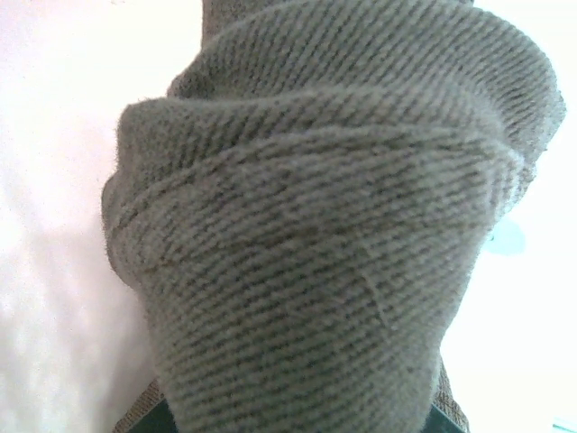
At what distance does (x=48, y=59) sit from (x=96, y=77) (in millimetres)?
18

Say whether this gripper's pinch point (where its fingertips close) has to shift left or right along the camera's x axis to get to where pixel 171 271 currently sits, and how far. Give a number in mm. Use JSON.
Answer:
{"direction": "left", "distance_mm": 22}

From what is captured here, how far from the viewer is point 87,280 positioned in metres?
0.153

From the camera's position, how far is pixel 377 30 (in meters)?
0.058

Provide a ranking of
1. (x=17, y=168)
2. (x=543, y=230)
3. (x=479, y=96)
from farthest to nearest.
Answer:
(x=543, y=230)
(x=17, y=168)
(x=479, y=96)

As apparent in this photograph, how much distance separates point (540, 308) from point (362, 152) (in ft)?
1.874

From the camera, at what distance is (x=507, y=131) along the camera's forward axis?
0.209 feet

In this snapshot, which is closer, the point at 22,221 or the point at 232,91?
the point at 232,91

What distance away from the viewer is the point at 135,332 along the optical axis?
16.7cm

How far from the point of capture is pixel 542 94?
0.064 m

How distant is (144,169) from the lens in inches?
2.51

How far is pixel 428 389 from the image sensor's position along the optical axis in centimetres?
6.1

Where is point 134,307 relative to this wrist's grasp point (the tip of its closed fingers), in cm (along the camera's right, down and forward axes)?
(-7.4, 0.9, 7.2)

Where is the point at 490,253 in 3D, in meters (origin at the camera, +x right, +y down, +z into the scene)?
(0.261, 0.044, 0.450)

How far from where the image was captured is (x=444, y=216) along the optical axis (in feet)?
0.184

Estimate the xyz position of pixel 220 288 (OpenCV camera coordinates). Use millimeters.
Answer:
(-11, 11, 58)

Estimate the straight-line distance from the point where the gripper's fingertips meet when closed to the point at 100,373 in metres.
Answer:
0.111

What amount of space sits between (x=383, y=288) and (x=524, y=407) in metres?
0.721

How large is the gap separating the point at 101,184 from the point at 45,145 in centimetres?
2.6

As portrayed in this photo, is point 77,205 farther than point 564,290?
No

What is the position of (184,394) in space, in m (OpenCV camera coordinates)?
(-0.018, 0.031, 0.061)

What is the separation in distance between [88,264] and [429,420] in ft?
0.481

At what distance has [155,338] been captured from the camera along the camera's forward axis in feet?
0.217

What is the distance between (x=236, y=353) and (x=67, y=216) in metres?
0.127

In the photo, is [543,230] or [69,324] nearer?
[69,324]

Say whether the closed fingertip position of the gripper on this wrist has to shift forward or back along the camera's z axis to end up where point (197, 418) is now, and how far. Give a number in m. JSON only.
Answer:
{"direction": "back", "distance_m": 0.036}

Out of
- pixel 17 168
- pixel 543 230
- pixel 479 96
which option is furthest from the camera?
pixel 543 230
